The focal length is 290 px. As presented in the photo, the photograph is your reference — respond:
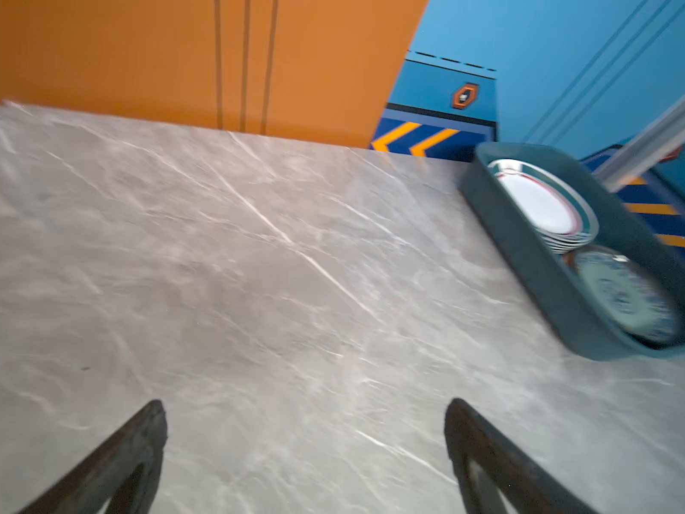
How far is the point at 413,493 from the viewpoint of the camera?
0.266m

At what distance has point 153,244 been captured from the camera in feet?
1.012

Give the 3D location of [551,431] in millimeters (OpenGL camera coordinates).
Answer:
(225, -179, -348)

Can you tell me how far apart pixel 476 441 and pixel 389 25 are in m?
0.481

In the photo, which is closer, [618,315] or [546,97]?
[618,315]

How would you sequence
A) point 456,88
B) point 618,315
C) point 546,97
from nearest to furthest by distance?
point 618,315 → point 456,88 → point 546,97

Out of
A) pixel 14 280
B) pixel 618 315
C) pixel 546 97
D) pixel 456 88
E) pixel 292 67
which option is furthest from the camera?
pixel 546 97

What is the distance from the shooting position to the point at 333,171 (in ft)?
1.579

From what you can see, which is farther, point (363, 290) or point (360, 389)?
point (363, 290)

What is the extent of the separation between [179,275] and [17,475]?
18.3 centimetres

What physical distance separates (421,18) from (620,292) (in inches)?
18.74

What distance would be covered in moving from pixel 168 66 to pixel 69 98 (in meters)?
0.161

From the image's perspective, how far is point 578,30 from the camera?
48.1cm

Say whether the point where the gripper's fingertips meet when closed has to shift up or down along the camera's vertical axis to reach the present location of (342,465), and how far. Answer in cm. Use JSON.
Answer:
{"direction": "down", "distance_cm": 12.3}

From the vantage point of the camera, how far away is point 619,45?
1.692 feet

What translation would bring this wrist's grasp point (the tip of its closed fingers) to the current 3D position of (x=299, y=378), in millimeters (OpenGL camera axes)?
(-33, -64, -189)

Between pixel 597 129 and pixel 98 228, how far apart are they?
0.892 metres

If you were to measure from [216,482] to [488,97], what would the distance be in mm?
642

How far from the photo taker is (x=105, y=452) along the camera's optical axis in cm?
6.2

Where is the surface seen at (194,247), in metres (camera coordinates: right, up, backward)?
(-0.178, 0.010, -0.324)

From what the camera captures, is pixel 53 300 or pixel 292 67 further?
pixel 292 67

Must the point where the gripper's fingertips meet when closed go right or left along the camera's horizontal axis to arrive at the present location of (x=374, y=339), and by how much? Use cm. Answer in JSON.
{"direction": "right", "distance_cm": 4.6}

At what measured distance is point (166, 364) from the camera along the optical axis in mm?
252

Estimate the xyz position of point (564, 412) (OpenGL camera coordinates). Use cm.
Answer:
(25.1, -16.7, -36.6)

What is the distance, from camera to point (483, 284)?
0.443m

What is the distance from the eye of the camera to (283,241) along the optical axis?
1.217ft

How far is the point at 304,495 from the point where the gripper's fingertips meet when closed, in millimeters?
196
